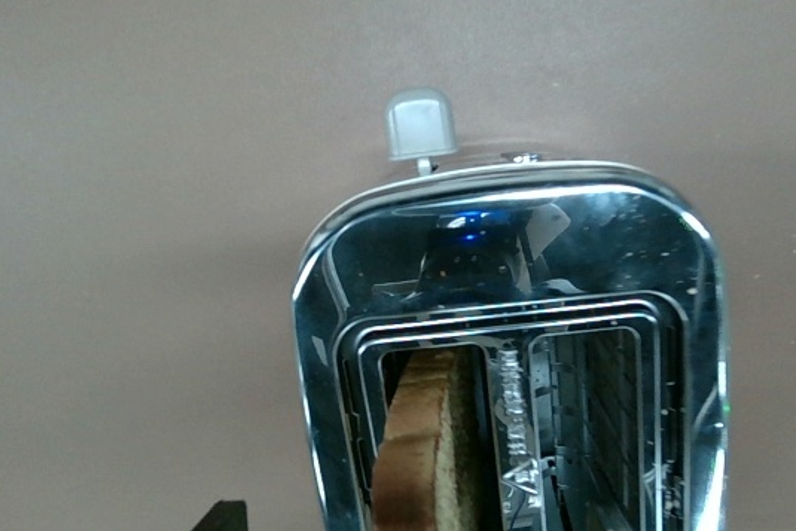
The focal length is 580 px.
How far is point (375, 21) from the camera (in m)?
0.336
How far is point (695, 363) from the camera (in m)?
0.198
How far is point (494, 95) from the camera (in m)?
0.347
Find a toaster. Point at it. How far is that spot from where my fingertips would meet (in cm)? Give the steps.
Where the fingertips would meet: at (419, 512), depth ≈ 16.4 cm
Toaster: at (572, 272), depth ≈ 18.9 cm
Forward = object depth − fingertip depth = 18.9 − 16.4 = 2.5 cm
Right of the fingertips ≈ 4.8 cm
Down from the fingertips ≈ -6.9 cm
Distance = √(forward² + right² + down²) = √(2.5² + 4.8² + (-6.9)²) = 8.8 cm
